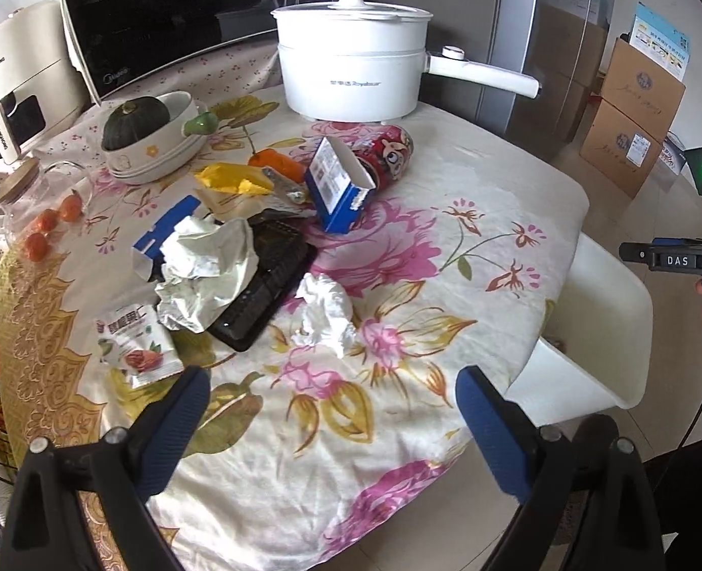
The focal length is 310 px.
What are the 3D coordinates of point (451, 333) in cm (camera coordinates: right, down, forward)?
(7.9, 3.7, 23.3)

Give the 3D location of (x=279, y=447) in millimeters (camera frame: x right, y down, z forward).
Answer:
(-48, 112, 189)

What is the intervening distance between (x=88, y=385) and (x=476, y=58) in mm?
749

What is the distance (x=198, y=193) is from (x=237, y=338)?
0.127m

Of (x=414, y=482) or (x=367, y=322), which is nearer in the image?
(x=414, y=482)

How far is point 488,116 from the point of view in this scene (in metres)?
0.511

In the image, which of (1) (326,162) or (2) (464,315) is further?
(1) (326,162)

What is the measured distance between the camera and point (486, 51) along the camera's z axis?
0.413 m

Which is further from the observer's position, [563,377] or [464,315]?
[563,377]

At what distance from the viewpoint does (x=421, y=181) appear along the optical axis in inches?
13.33

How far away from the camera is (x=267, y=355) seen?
227 mm

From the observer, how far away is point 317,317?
8.06 inches

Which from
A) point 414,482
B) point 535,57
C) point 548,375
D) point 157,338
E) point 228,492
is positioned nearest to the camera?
point 228,492

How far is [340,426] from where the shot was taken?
0.656 feet

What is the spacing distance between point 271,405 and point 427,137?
39.2cm

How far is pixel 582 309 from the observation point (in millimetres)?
435

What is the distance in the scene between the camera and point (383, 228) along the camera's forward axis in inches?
11.61

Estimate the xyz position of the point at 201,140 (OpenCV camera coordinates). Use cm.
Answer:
(-20.1, -19.9, 35.5)

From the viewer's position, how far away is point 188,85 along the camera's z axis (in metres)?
0.396

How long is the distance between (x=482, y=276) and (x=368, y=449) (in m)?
0.175

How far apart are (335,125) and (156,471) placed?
44.8cm

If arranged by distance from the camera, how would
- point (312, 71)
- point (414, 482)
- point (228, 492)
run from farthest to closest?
1. point (312, 71)
2. point (414, 482)
3. point (228, 492)

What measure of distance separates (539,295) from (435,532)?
41.4 cm
